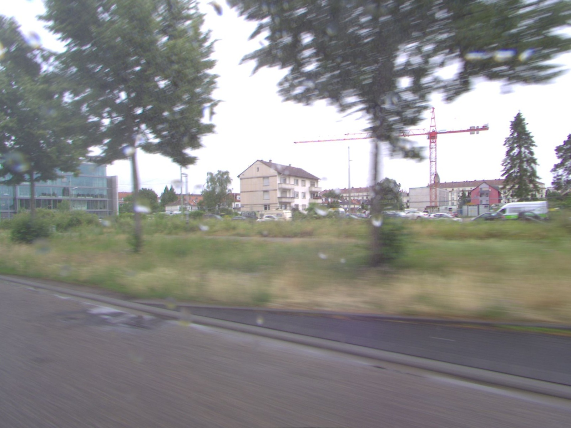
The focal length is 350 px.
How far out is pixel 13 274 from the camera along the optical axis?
1020cm

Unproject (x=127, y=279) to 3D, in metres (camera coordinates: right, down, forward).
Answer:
(-3.59, 1.44, 8.22)

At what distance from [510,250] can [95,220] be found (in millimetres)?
37997

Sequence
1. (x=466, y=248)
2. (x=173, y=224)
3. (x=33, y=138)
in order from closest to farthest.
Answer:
(x=466, y=248)
(x=33, y=138)
(x=173, y=224)

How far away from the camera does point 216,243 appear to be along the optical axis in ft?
54.9

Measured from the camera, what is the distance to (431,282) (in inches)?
255

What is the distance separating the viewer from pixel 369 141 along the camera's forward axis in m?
8.36

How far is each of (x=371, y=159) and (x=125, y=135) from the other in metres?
12.0

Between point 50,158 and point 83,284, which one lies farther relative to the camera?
point 50,158

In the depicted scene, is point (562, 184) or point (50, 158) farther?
point (562, 184)

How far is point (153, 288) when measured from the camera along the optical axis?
24.4 ft

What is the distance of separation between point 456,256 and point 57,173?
23.4m

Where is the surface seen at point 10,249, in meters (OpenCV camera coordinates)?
(-9.80, 1.23, 13.19)

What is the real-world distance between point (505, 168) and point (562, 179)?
37.0 ft

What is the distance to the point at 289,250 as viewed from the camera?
1249cm

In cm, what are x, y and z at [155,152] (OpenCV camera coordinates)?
(-606, -278, 1693)

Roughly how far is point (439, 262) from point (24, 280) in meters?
10.4

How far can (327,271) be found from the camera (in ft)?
28.5

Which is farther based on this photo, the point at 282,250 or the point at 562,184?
the point at 562,184

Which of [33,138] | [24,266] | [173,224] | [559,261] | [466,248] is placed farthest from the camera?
[173,224]

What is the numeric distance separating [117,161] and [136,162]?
861 mm

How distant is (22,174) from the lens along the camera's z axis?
811 inches

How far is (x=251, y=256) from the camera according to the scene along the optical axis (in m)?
10.7
